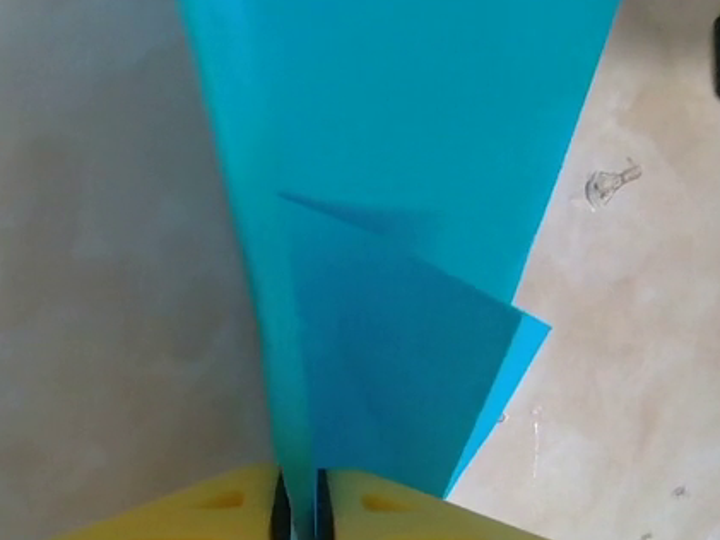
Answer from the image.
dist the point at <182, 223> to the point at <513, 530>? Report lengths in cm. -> Approx. 5.9 centimetres.
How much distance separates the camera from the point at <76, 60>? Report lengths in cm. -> Approx. 8.7 centimetres.
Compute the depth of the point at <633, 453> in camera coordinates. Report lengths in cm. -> Approx. 14.5 centimetres.
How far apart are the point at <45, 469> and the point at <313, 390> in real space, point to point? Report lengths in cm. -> Approx. 4.2 centimetres.
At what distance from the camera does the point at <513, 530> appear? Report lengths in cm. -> Approx. 7.4 centimetres.
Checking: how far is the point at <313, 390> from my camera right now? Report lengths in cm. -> Approx. 11.0 centimetres.
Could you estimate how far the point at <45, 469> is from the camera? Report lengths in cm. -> Approx. 9.2 centimetres.
